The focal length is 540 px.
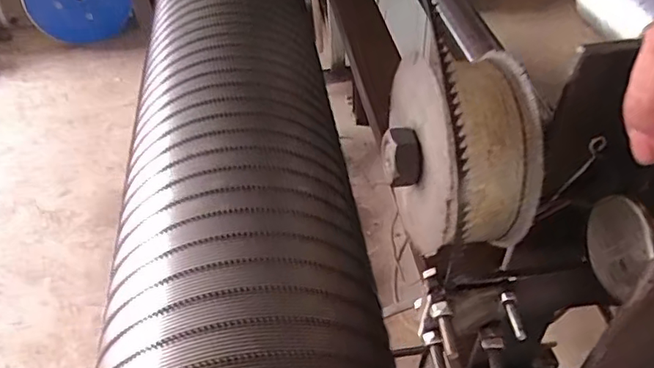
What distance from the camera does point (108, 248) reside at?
61.78 inches

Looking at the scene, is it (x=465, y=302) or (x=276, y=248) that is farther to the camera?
(x=276, y=248)

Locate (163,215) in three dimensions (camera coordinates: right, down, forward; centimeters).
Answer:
(-13.4, 2.6, 44.6)

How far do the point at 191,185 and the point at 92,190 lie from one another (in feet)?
4.626

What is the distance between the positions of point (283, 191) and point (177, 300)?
0.422 feet

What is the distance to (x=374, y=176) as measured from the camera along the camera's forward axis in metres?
1.714

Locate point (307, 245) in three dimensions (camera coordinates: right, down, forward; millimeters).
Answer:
(-15, 48, 424)

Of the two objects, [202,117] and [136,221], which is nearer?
[136,221]

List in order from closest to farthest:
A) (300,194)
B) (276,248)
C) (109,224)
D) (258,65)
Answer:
(276,248)
(300,194)
(258,65)
(109,224)

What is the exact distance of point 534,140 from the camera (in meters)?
0.204

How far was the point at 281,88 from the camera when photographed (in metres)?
0.575

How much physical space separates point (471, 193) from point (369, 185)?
1.493m

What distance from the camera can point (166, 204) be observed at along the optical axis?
45.4 cm

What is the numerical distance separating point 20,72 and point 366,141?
1.411 meters

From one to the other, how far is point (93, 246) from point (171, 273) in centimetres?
130.8

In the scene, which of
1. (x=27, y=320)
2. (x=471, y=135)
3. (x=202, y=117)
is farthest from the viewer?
(x=27, y=320)

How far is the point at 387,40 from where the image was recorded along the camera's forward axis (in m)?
1.706

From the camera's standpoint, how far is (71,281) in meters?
1.489

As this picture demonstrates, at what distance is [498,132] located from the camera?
8.10 inches

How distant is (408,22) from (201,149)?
120.5cm

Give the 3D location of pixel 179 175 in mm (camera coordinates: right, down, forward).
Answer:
(-127, -7, 471)

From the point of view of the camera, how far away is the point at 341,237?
463 mm

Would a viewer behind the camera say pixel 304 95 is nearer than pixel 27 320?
Yes
